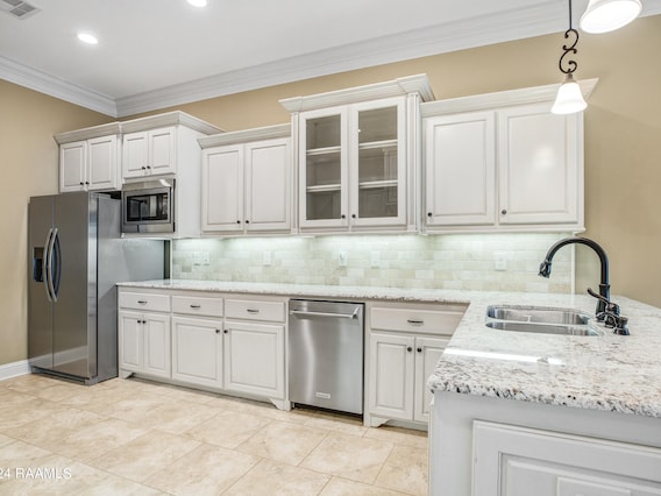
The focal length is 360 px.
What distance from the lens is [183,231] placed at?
347 cm

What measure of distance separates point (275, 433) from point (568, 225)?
239 centimetres

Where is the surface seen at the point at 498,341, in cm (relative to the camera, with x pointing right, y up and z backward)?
(56, -31, -119)

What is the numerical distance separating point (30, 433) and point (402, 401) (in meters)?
2.49

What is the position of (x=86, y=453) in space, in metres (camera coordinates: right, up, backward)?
(-1.46, -1.23, -2.23)

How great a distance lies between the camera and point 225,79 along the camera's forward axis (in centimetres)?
381

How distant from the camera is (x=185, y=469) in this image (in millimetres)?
2062

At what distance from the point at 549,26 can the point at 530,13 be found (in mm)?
175

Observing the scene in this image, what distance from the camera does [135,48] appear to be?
3.29 meters

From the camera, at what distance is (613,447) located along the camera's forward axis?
2.44 feet

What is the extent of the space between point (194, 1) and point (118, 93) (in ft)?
7.20

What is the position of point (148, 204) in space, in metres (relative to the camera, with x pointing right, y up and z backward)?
(-1.75, 0.42, -3.57)

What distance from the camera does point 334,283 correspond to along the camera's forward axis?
3301 mm

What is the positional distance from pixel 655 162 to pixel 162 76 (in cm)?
437

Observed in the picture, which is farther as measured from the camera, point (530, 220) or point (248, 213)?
point (248, 213)

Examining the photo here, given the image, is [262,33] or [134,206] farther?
[134,206]

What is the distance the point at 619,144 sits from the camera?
2.50 metres

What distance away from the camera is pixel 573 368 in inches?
36.2

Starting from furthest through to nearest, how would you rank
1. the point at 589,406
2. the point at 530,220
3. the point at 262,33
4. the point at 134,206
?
the point at 134,206, the point at 262,33, the point at 530,220, the point at 589,406

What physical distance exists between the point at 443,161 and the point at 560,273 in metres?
1.18

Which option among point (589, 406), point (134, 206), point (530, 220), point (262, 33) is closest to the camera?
point (589, 406)

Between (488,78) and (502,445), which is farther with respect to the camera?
(488,78)

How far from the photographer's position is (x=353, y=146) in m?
2.85
